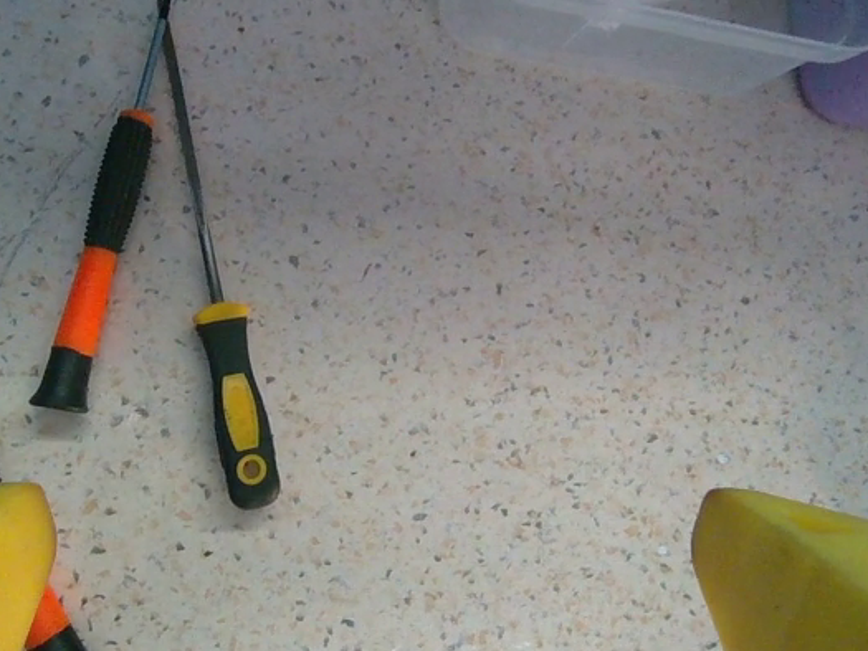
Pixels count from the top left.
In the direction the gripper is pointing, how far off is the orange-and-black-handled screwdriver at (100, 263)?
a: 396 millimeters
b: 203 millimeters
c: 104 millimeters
c
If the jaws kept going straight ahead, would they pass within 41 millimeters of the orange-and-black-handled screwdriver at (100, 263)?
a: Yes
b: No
b
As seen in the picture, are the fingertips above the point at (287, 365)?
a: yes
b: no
b
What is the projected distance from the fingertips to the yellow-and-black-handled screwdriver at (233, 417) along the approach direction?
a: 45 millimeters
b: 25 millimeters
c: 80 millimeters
c
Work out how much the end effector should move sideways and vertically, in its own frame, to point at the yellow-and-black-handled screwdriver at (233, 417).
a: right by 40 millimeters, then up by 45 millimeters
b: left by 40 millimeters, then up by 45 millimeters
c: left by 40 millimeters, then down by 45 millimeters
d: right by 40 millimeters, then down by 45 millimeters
c
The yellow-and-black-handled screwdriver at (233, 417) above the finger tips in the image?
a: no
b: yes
b
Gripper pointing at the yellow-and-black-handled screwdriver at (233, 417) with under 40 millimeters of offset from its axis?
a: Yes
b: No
b
